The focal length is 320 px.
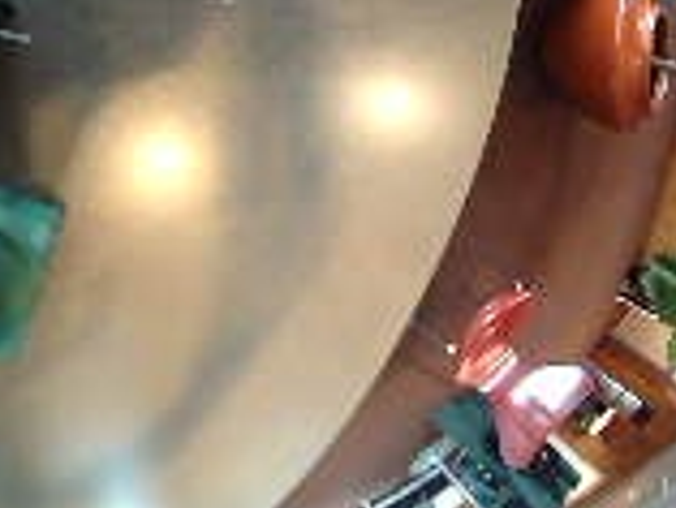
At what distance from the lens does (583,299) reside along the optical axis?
2.83 metres

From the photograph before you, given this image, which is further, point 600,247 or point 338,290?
point 600,247

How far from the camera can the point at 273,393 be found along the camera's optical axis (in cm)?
10.7

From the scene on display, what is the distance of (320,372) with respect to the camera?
0.12m

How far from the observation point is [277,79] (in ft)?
0.22

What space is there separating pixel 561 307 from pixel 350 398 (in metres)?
3.14

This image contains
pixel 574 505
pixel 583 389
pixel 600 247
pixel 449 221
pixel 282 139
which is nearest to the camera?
pixel 282 139

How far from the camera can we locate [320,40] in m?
0.07

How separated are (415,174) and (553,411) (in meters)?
1.31

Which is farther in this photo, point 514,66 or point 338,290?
point 514,66

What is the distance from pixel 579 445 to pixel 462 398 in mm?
4999

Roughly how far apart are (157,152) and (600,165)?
2.67 meters

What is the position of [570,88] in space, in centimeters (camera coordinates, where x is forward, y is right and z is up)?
(103.5, 92.0, 67.9)

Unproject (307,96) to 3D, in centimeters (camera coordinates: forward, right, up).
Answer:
(7.1, -0.7, 3.7)

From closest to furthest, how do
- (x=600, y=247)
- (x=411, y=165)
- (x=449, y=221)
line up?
(x=411, y=165) → (x=449, y=221) → (x=600, y=247)

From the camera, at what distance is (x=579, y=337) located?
339.8 cm

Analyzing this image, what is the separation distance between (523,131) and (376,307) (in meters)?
1.52

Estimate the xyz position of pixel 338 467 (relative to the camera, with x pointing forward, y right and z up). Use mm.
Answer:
(1810, -2, -1359)

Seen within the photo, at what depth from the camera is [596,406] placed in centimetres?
480.1

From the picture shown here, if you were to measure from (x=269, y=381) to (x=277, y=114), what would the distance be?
0.08 m

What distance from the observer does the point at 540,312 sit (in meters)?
2.25

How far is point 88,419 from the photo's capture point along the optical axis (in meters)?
0.07

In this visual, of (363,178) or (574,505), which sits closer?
(363,178)
